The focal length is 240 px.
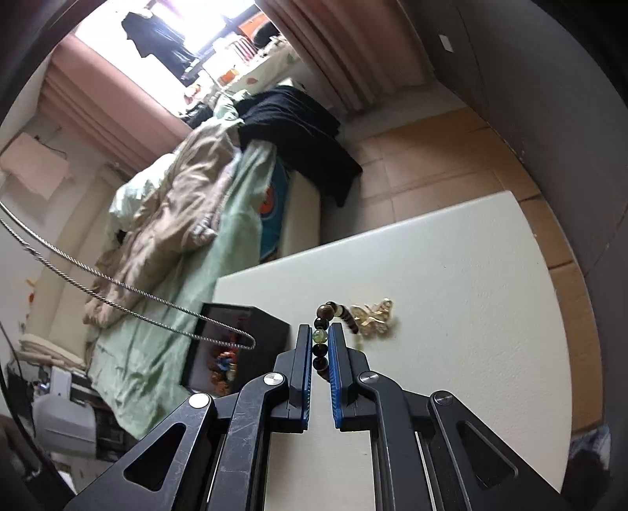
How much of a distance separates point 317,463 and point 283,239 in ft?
1.78

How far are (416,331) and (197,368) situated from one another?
0.826ft

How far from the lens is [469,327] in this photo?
15.9cm

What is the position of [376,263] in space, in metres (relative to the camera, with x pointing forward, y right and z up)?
(0.236, 0.058, 0.007)

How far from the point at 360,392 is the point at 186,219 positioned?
559 millimetres

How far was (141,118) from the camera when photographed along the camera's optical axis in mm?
1191

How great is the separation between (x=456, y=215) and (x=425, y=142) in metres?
0.91

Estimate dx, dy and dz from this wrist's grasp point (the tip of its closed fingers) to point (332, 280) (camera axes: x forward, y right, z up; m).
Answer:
(0.128, 0.015, 0.026)

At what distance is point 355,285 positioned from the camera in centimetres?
23.9

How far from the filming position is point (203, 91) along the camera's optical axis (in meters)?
1.65

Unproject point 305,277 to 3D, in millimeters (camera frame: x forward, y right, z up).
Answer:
(280, -14, -8)

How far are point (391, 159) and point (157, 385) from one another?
111.7 cm

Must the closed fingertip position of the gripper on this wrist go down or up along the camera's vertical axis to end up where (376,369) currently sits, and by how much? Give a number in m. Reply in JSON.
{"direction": "down", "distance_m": 0.047}

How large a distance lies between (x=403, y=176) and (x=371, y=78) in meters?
0.77

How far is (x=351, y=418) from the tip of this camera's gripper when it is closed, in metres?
0.07

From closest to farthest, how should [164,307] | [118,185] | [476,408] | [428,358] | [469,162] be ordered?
[476,408]
[428,358]
[164,307]
[469,162]
[118,185]

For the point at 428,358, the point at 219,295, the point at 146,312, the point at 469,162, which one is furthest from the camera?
the point at 469,162

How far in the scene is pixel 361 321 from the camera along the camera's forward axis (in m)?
0.21

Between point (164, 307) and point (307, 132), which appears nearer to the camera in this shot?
point (164, 307)

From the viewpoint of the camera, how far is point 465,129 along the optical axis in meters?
0.78

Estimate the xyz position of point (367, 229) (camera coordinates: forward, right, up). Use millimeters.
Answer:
(845, 176, 147)

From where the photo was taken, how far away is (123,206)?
103.8cm

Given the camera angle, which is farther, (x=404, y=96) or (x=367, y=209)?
(x=404, y=96)

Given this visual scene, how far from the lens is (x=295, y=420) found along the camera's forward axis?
62 mm

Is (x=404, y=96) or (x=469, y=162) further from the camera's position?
(x=404, y=96)

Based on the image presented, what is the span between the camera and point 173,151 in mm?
1533

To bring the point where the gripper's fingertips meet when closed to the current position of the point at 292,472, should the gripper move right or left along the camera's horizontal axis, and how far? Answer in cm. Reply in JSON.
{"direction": "left", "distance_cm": 2.6}
